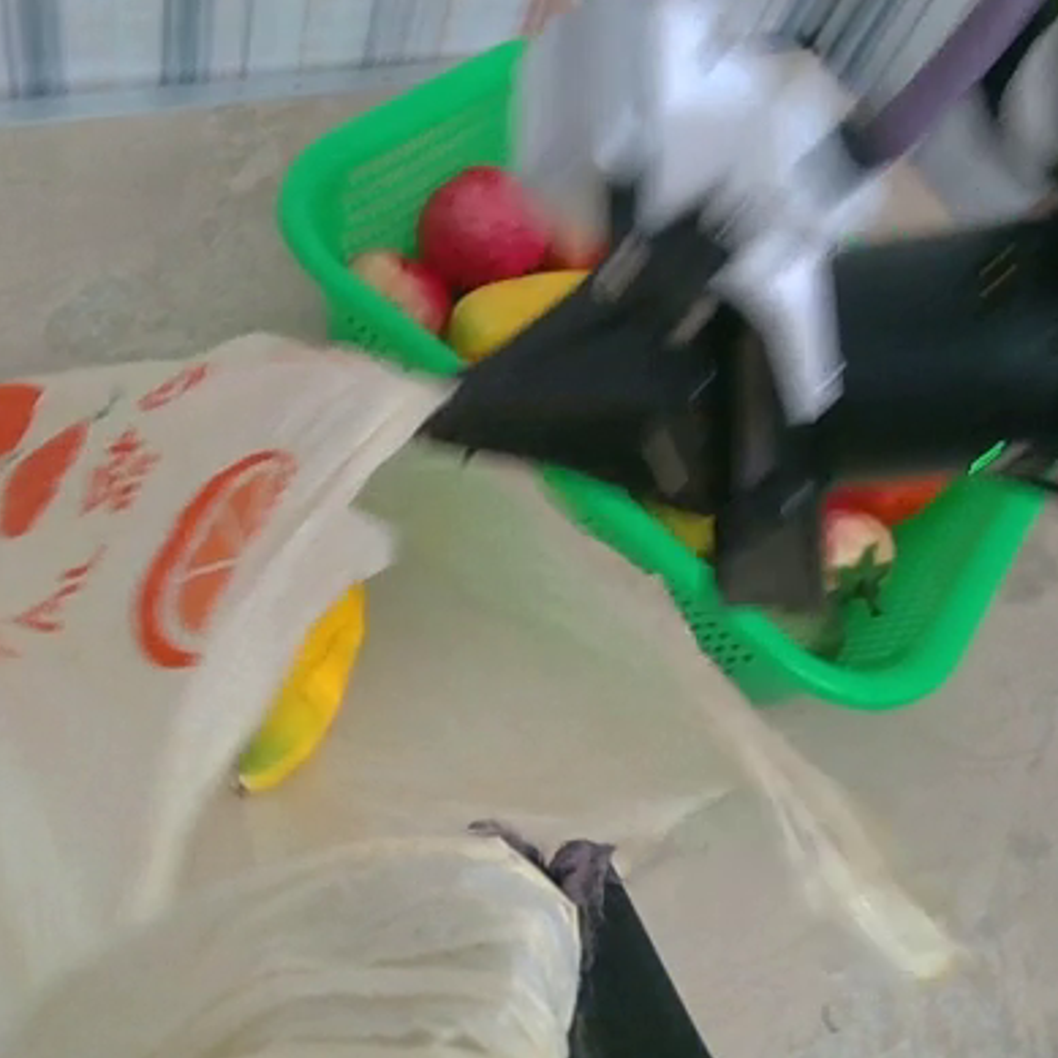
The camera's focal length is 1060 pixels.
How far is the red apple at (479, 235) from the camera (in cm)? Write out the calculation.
Actual size ~ 6.1 cm
Opposite edges: (446, 182), (507, 278)
Size in the image = sqrt((507 - 446)**2 + (278 - 182)**2) = 114 px
Depth = focal length * actual size / size in the image = 1060 * 6.1 / 114 = 56.7 cm
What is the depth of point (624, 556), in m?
0.451
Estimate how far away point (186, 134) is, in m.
0.607
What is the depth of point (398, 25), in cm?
70.4
